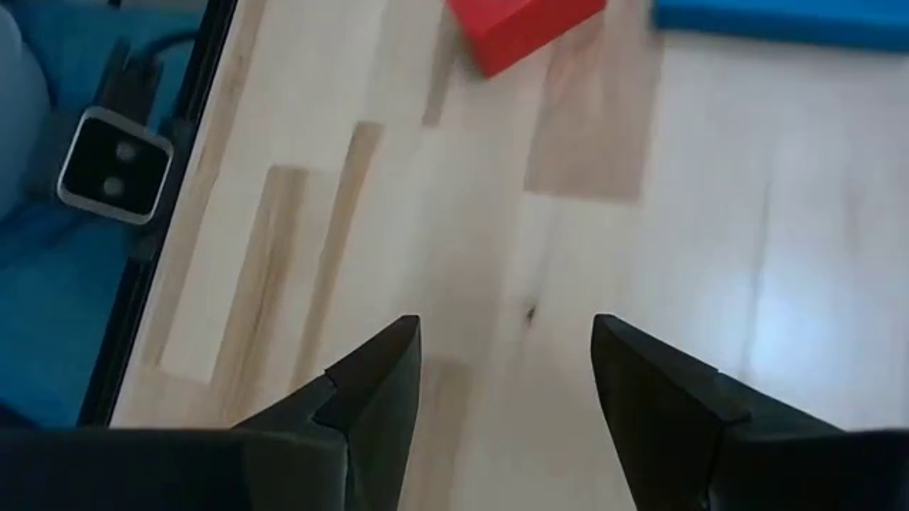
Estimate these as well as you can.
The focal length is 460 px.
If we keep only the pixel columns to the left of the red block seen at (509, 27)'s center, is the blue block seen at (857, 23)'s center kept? no
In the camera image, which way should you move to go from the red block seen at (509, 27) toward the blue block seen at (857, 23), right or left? right
